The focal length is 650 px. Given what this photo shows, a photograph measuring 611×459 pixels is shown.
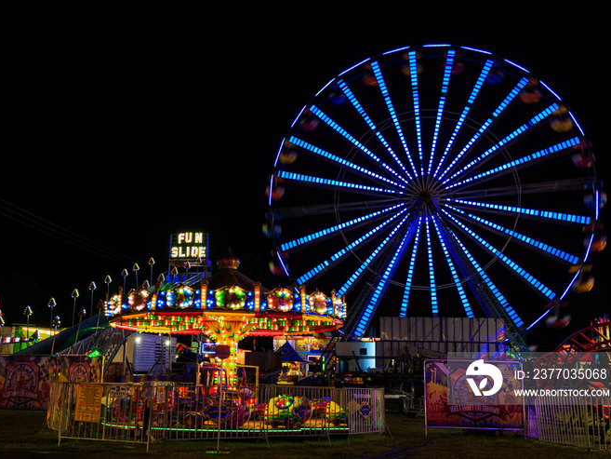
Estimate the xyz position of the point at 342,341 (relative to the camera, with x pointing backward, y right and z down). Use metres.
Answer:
(-31.34, 1.78, 5.35)

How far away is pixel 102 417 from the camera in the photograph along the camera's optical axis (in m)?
11.9

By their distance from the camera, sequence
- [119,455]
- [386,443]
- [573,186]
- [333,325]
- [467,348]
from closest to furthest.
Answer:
[119,455] < [386,443] < [333,325] < [573,186] < [467,348]

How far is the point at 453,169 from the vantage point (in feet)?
85.0

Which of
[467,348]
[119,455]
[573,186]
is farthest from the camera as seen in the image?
[467,348]

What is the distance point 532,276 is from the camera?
24.2 m

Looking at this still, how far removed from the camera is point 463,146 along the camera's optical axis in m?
25.5

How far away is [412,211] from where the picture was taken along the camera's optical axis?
26.2 meters

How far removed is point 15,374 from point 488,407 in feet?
35.4

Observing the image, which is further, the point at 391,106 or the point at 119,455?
the point at 391,106

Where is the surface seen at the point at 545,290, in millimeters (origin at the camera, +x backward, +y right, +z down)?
(-23694, 8673, 2185)

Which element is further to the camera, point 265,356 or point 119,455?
point 265,356

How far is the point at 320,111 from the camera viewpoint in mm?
25771

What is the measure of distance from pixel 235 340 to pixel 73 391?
465 centimetres

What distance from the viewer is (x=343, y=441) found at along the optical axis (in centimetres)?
1119

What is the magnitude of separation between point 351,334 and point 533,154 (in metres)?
10.9

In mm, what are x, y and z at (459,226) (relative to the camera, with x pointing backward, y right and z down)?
(-25673, 6053, -109)

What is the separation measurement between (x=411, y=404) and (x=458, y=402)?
8455 millimetres

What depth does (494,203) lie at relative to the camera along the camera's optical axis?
82.7ft

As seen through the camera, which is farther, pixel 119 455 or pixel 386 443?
pixel 386 443

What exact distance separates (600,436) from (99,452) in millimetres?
7424

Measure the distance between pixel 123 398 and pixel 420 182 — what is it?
57.8 ft

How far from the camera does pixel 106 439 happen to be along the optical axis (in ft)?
32.7
